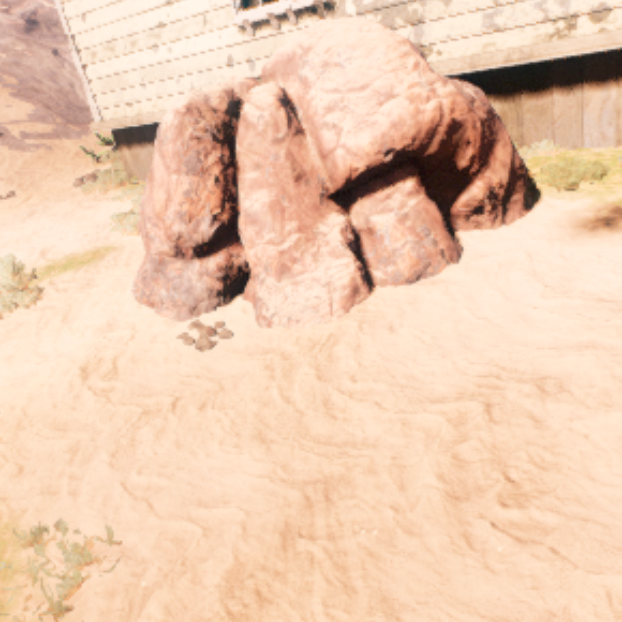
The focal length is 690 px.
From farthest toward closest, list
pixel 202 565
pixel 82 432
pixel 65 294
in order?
pixel 65 294 > pixel 82 432 > pixel 202 565

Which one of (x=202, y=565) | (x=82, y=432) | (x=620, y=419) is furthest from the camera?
(x=82, y=432)

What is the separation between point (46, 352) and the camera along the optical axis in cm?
579

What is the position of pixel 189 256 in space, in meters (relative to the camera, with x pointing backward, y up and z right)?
(-5.68, 0.43, -1.02)

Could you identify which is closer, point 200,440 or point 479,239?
point 200,440

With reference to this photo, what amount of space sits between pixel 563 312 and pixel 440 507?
6.25ft

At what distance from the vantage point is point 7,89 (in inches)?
725

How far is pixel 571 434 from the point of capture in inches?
132

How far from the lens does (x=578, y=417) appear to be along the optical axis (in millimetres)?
3516

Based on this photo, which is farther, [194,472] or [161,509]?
[194,472]

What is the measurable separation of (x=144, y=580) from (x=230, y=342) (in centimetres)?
236

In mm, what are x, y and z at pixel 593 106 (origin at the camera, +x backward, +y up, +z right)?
(-7066, 1868, 2597)

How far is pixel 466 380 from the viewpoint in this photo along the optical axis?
397 cm

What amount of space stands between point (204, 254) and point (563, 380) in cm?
309

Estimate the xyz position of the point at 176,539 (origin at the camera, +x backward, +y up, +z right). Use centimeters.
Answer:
(-323, -113, -67)

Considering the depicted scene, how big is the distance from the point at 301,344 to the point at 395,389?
977mm

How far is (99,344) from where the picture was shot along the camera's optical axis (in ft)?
18.5

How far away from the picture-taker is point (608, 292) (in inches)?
181

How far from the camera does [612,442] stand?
329 centimetres

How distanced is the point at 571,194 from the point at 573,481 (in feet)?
12.3

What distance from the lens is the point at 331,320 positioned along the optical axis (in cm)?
511

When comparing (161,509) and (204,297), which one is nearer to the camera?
(161,509)

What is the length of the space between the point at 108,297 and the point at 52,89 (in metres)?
15.5
